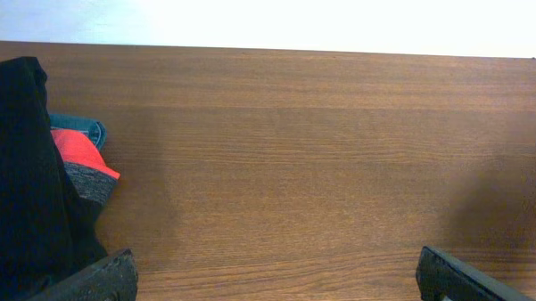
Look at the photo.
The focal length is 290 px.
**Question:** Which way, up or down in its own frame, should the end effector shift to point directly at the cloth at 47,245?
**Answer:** down

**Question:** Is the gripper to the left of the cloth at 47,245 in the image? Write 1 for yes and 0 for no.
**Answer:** 0

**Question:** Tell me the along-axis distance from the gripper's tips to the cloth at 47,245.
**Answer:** 0.106 meters

